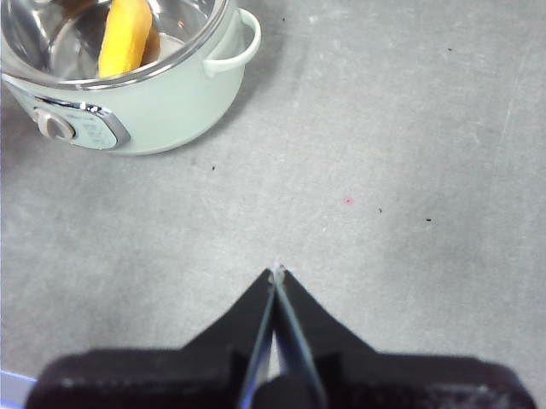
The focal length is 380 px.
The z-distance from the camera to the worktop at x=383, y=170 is 45 cm.
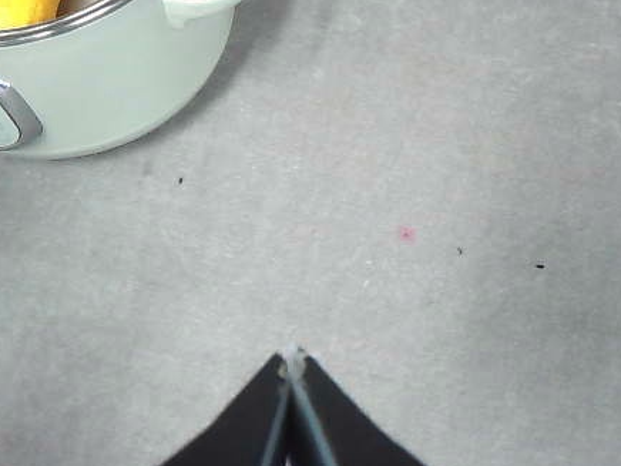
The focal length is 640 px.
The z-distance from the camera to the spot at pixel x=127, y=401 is 39 cm.
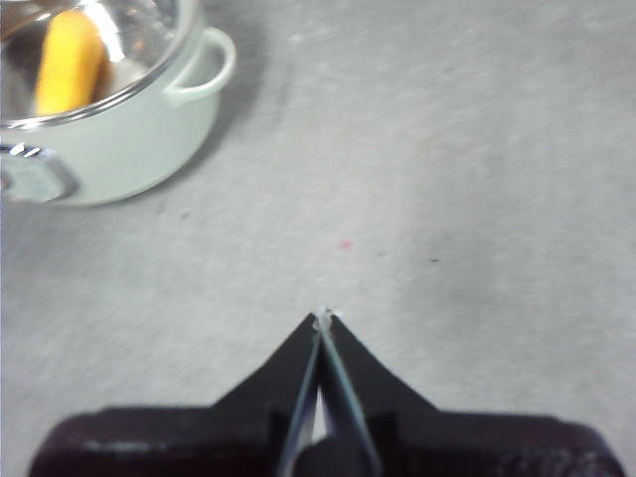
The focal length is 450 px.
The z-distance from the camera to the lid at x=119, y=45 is 46 cm.
